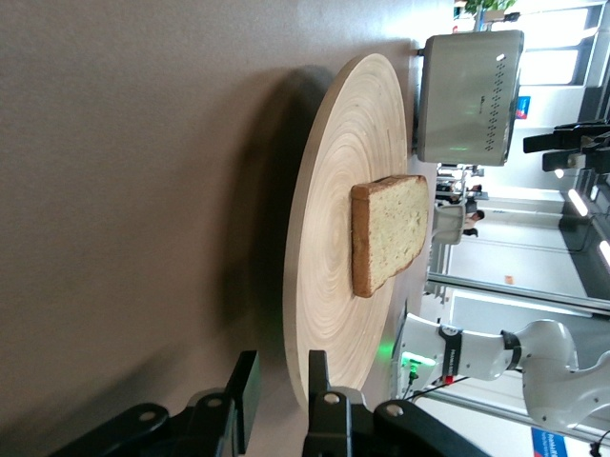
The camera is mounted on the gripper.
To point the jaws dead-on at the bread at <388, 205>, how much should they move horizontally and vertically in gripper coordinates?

The gripper should go 9.3 centimeters right and 7.1 centimeters up.

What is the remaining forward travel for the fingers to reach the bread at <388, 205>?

22.7 centimeters more.

